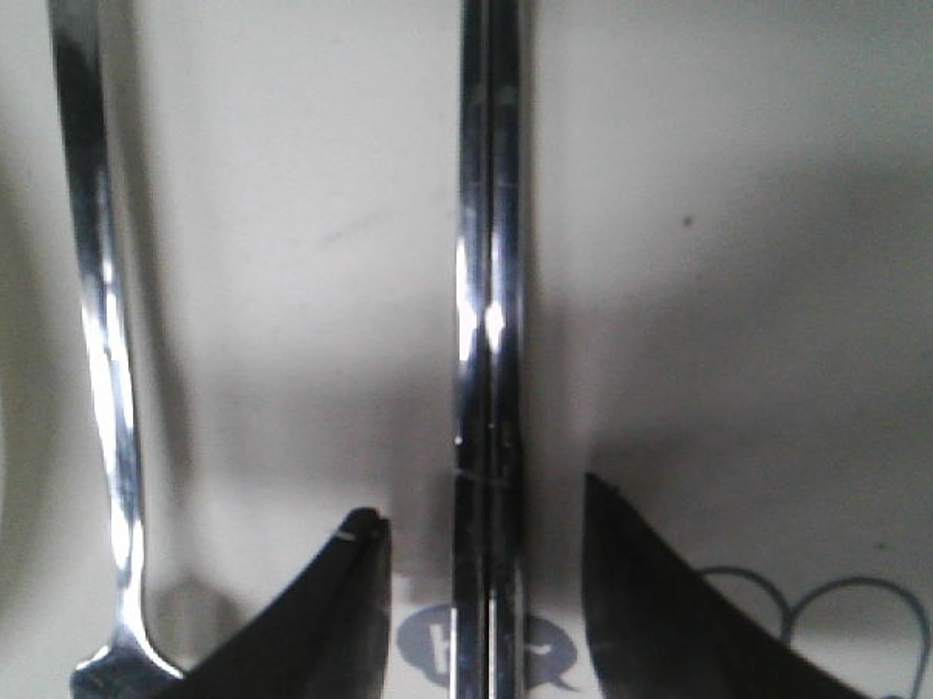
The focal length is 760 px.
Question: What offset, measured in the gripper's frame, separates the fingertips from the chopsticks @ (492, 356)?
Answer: 0.1cm left, then 2.8cm up, then 1.5cm forward

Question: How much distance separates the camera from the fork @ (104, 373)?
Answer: 12.8cm

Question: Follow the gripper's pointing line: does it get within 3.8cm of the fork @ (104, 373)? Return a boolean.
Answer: false

